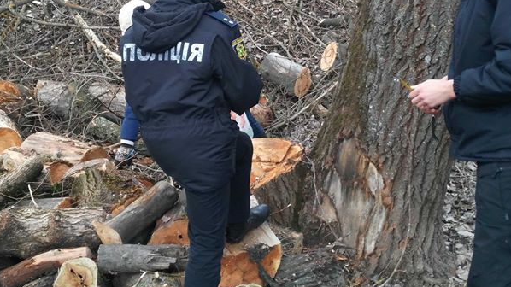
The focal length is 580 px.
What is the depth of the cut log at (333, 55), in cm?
576.6
